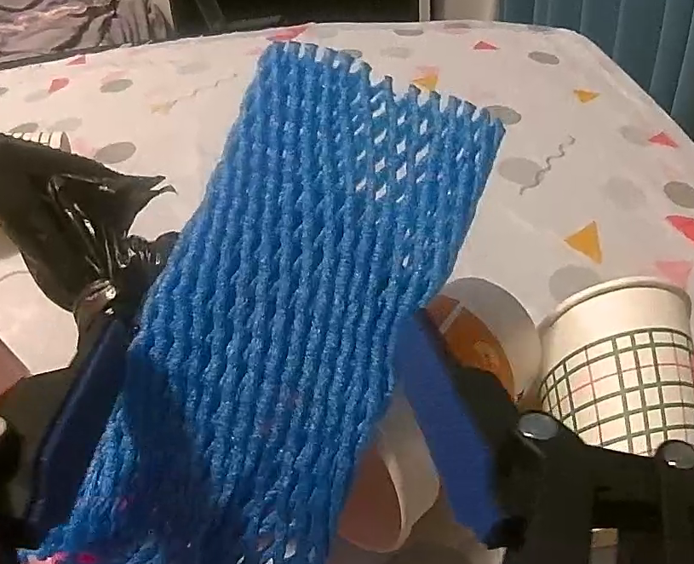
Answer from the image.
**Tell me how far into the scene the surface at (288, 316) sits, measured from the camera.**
4.8 inches

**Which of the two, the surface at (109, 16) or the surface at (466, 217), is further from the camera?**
the surface at (109, 16)

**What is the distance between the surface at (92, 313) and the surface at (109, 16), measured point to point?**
49.9 inches

